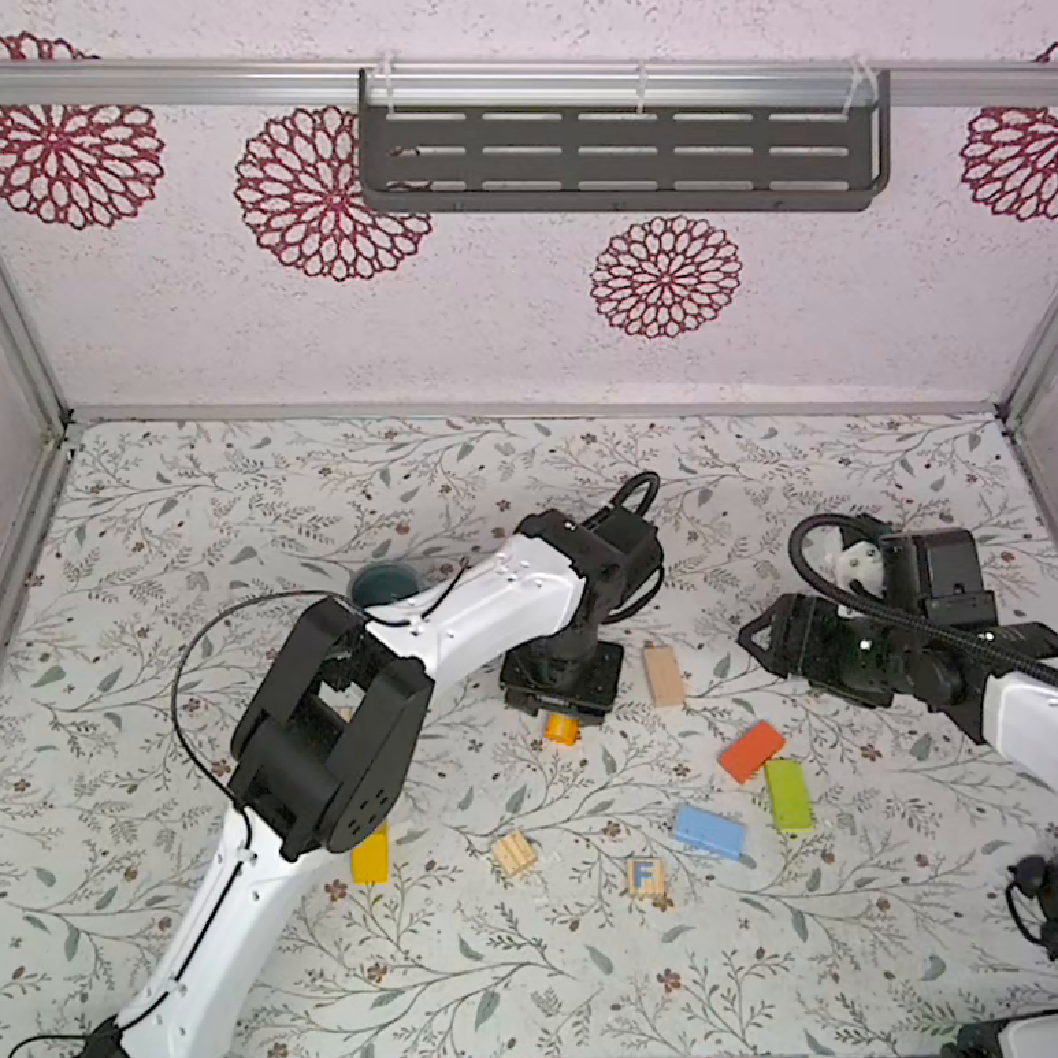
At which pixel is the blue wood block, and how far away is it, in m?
(695, 827), 0.904 m
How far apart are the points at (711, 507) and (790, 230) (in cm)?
31.3
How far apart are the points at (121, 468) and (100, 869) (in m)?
0.48
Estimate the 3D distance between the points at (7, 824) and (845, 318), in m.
1.02
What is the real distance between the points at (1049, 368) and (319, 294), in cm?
86.0
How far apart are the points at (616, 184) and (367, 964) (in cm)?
72.1
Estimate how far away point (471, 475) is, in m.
1.18
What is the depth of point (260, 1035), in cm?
80.3
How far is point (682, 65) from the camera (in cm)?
94.9
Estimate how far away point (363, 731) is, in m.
0.58
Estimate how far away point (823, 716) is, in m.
0.98
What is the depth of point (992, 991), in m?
0.82
